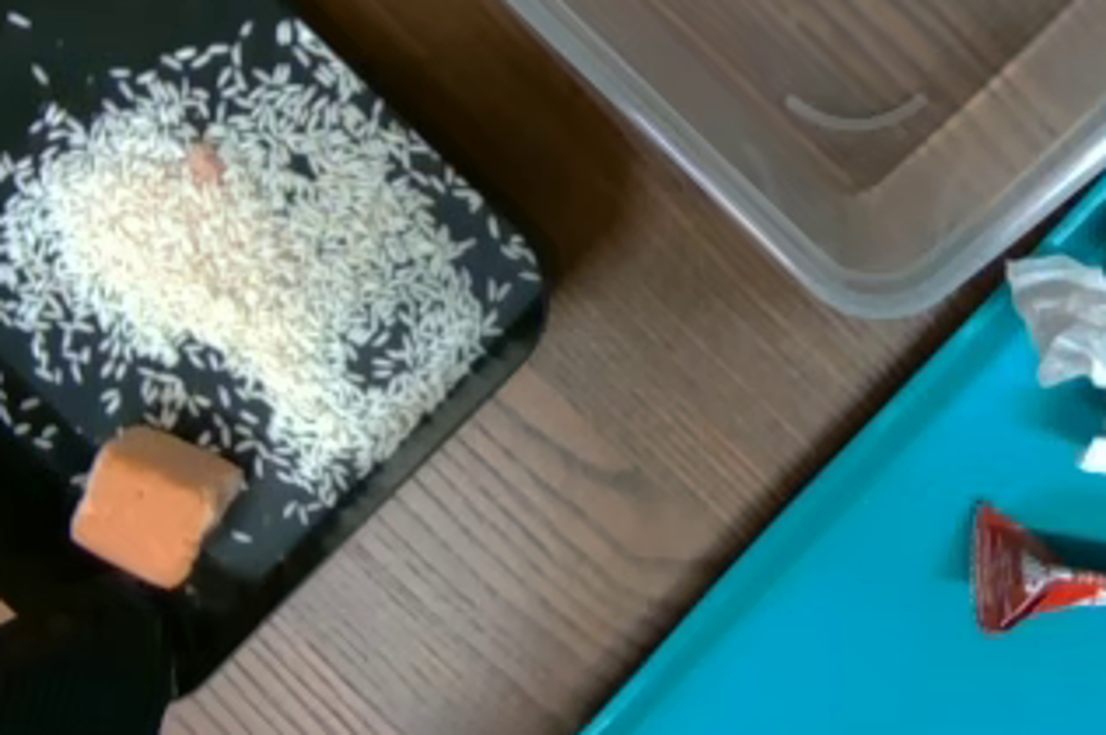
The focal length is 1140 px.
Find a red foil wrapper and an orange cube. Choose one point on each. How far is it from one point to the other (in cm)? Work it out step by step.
Red foil wrapper: at (1027, 586), depth ≈ 30.6 cm
Orange cube: at (162, 484), depth ≈ 32.9 cm
Offset in the image plane ≈ 24.5 cm
Depth offset = 32.9 - 30.6 = 2.3 cm
Distance = sqrt(offset in the image plane^2 + depth offset^2) = sqrt(24.5^2 + 2.3^2) = 24.6 cm
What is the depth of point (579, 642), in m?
0.35
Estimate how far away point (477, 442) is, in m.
0.35
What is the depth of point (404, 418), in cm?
34.2
